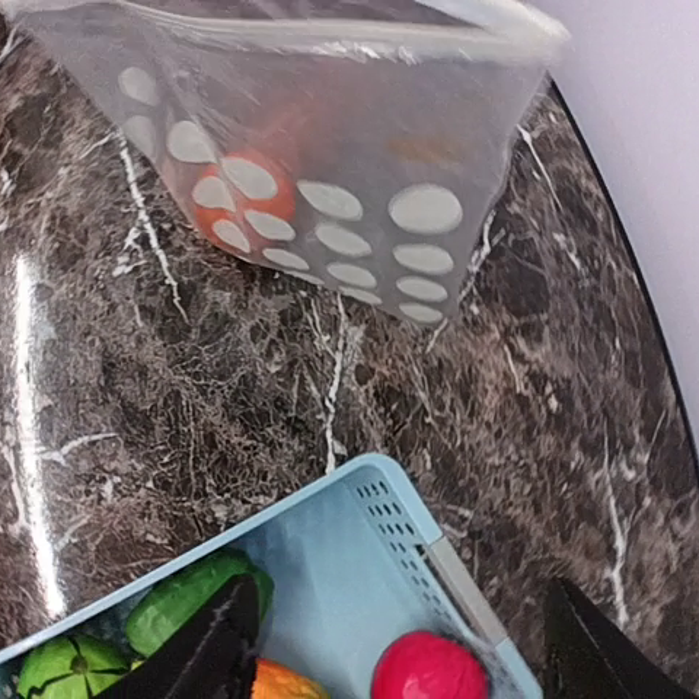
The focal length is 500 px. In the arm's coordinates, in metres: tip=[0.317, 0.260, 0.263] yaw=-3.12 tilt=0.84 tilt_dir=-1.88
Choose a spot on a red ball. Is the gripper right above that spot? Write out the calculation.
Red ball: at (430, 674)
Spot straight below the gripper: (278, 541)
Offset right in the picture: about 0.085 m
Offset up in the picture: about -0.083 m
Picture right, in the arm's axes = (cos(yaw), sin(yaw)) = (cos(-3.12), sin(-3.12)) = (-1.000, -0.022)
Picture up, in the arm's axes = (-sin(yaw), cos(yaw)) = (0.022, -1.000)
Move = offset right * picture right + offset up * picture up = 0.085 * (-1.000, -0.022) + (-0.083) * (0.022, -1.000) = (-0.087, 0.081) m
New position = tip + move = (0.317, 0.260) + (-0.087, 0.081) = (0.230, 0.341) m
Distance to move = sqrt((-0.087)^2 + 0.081^2) = 0.119 m
Lined up (within 0.02 m)? 0.119 >= 0.02, so no
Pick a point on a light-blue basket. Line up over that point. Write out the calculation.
Light-blue basket: at (385, 482)
Spot straight below the gripper: (278, 541)
Offset right in the picture: about 0.052 m
Offset up in the picture: about 0.039 m
Picture right, in the arm's axes = (cos(yaw), sin(yaw)) = (cos(-3.12), sin(-3.12)) = (-1.000, -0.022)
Picture up, in the arm's axes = (-sin(yaw), cos(yaw)) = (0.022, -1.000)
Move = offset right * picture right + offset up * picture up = 0.052 * (-1.000, -0.022) + 0.039 * (0.022, -1.000) = (-0.051, -0.040) m
New position = tip + move = (0.317, 0.260) + (-0.051, -0.040) = (0.266, 0.220) m
Distance to move = sqrt((-0.051)^2 + (-0.040)^2) = 0.065 m
Lined up to begin with (within 0.02 m)? 0.065 >= 0.02, so no
